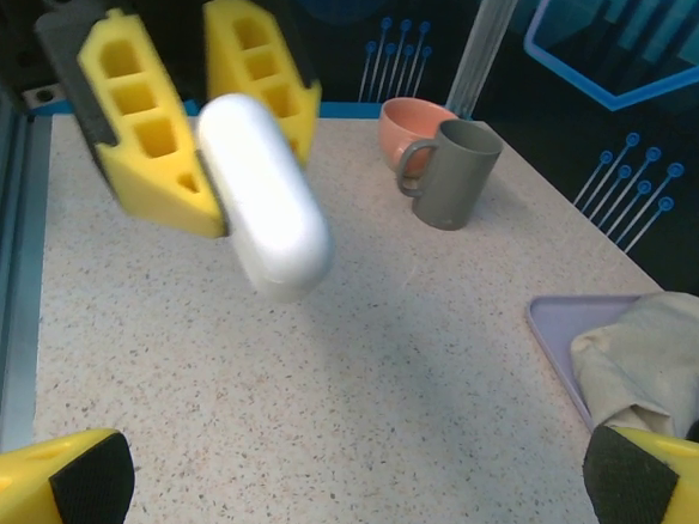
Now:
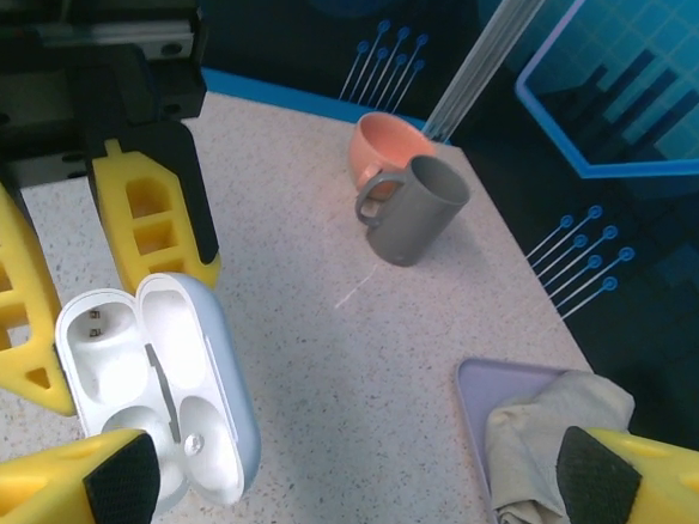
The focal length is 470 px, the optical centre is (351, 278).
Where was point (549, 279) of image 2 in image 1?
[602, 217]
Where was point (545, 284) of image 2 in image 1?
[599, 224]
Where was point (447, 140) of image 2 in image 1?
[469, 117]
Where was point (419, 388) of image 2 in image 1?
[495, 332]
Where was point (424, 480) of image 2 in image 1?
[519, 411]
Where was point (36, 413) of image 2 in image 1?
[155, 394]
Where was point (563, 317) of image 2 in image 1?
[625, 251]
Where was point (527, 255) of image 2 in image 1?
[574, 202]
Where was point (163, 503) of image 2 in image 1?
moved
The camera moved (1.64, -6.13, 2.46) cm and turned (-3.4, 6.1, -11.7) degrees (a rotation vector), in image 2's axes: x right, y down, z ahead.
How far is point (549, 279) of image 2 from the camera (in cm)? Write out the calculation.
Same point in image 1: (602, 217)
Lens distortion: small
Without the rotation = (602, 217) rotated by (3.4, -6.1, 11.7) degrees = (552, 238)
Disparity in y = 238 - 279 = -41 px
Pixels from centre = 238 - 278 = -40 px
Depth = (focal length * move down - pixels from centre * move ahead) / disparity = (470 * (-6.13) - (-40) * 2.46) / (-41) = (-2881.1 - (-98.4)) / (-41) = -2782.7 / (-41) = 67.9 cm
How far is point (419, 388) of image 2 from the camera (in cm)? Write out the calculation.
Same point in image 1: (495, 332)
Lens distortion: small
Without the rotation = (495, 332) rotated by (3.4, -6.1, 11.7) degrees = (431, 325)
Disparity in y = 325 - 388 = -63 px
Pixels from centre = 325 - 278 = 47 px
Depth = (focal length * move down - pixels from centre * move ahead) / disparity = (470 * (-6.13) - 47 * 2.46) / (-63) = (-2881.1 - 115.62) / (-63) = -2996.72 / (-63) = 47.6 cm
